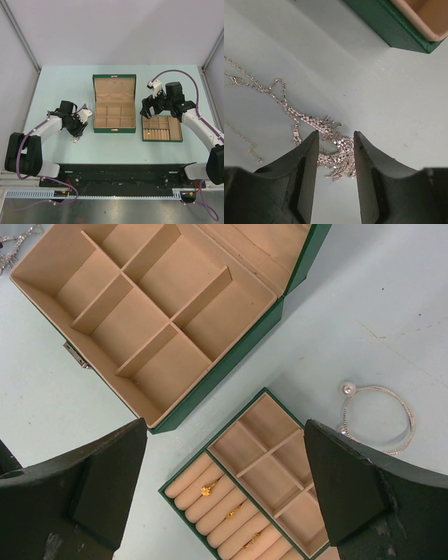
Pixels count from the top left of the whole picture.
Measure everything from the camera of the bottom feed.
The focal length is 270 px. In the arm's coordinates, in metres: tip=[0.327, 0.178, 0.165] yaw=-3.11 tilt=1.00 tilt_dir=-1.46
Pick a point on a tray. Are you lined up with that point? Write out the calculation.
Tray: at (183, 475)
Spot straight below the gripper: (245, 424)
Gap right in the picture ~ -0.064 m
Gap up in the picture ~ -0.053 m
Picture right, in the arm's axes = (cos(yaw), sin(yaw)) = (cos(-3.11), sin(-3.11)) = (-1.000, -0.032)
Picture up, in the arm's axes = (-sin(yaw), cos(yaw)) = (0.032, -1.000)
Move = gap right * picture right + gap up * picture up = -0.064 * (-1.000, -0.032) + (-0.053) * (0.032, -1.000) = (0.062, 0.055) m
New position = tip + move = (0.327, 0.178) + (0.062, 0.055) = (0.389, 0.233) m
Distance to move = sqrt(0.062**2 + 0.055**2) = 0.083 m
Lined up (within 0.02 m)? 0.083 >= 0.02, so no
